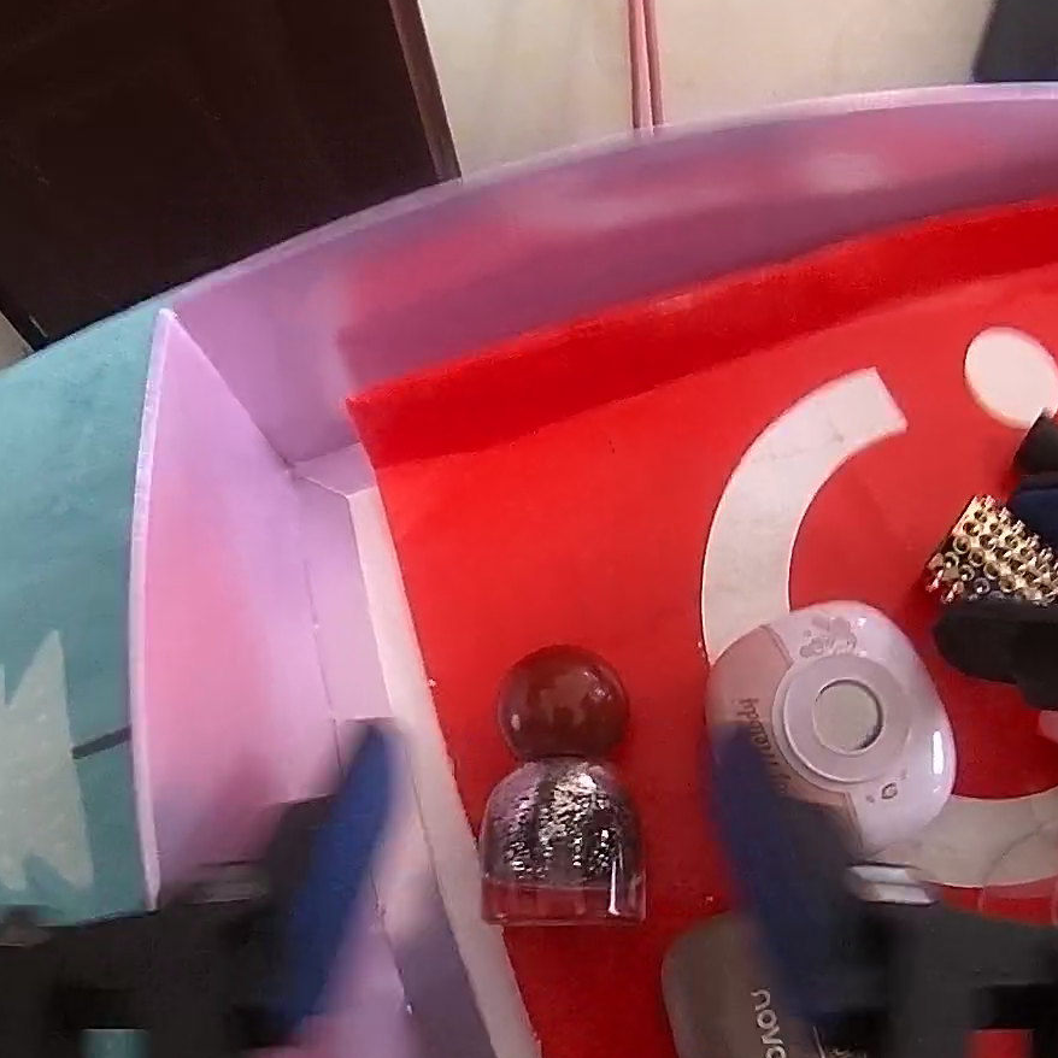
Prompt: Jaw opening for the dark red ball cap near (x=563, y=701)? Round it.
Response: about 1 inch

Prompt: The purple-walled box near (x=270, y=529) or the dark red ball cap near (x=563, y=701): which one is nearer the camera?
Response: the dark red ball cap

Prompt: How far do you reckon the dark red ball cap near (x=563, y=701) is from the purple-walled box near (x=270, y=529)? Round it.
Response: about 3 inches

